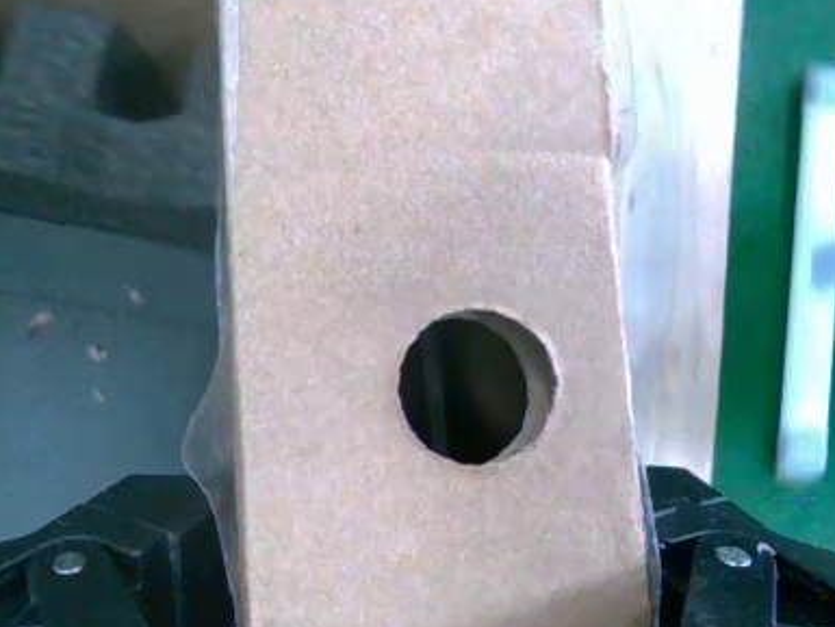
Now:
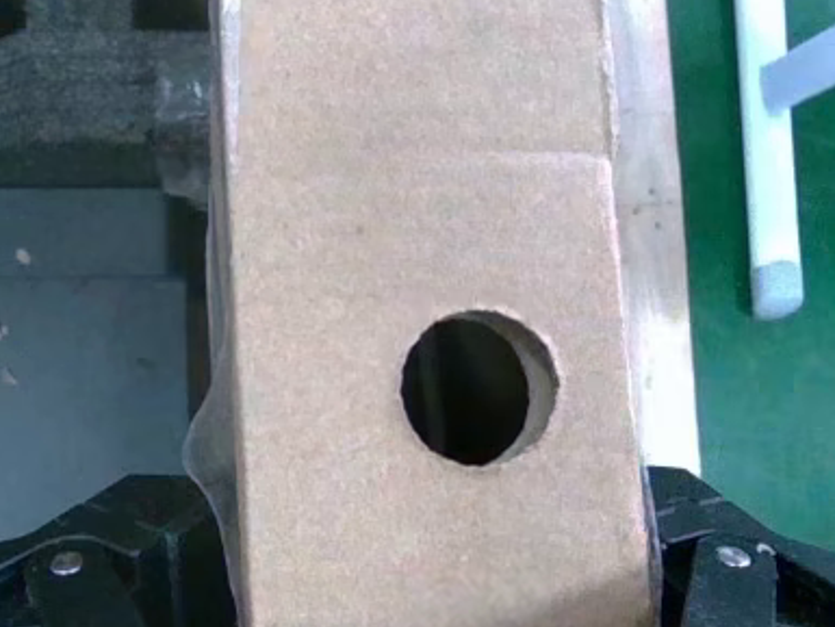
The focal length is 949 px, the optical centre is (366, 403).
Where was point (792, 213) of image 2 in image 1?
[826, 385]
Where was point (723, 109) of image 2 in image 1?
[773, 282]
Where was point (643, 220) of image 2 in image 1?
[682, 366]
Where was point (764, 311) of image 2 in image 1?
[786, 471]
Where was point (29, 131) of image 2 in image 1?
[167, 195]
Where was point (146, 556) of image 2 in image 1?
on the gripper
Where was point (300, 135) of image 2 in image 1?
moved
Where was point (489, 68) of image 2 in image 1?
moved
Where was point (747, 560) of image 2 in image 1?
on the gripper
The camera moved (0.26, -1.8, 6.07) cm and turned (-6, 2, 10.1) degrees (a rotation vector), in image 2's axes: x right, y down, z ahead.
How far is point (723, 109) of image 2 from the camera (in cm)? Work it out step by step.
In image 1: (773, 282)
Lens distortion: small
Without the rotation = (773, 282) rotated by (6, -2, -10.1) degrees = (707, 114)
Shift in x = 707 − 723 = -16 px
Pixels from centre = 707 − 366 = 341 px
Depth = (focal length × move right − pixels from centre × move ahead) ÷ shift = (949 × 0.26 − 341 × 6.07) ÷ (-16) = (246.74 − 2069.87) ÷ (-16) = -1823.13 ÷ (-16) = 113.9 cm
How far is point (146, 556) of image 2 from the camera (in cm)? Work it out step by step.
In image 1: it moves with the camera, so can't triangulate
Estimated depth ≈ 11.5 cm
